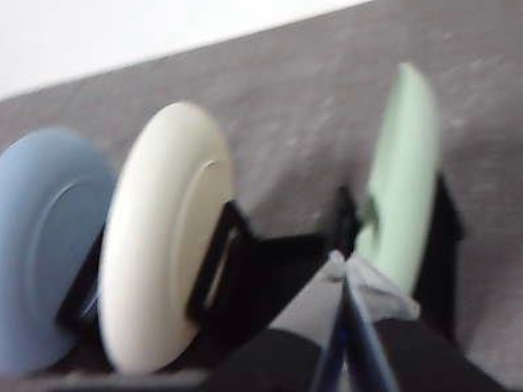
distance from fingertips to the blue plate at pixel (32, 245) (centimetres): 38.9
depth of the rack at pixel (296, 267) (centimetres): 51.0
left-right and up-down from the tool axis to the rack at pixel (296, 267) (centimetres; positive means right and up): -4.2, -20.0
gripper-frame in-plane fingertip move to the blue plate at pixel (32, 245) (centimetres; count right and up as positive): -23.1, -14.8
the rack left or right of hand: left
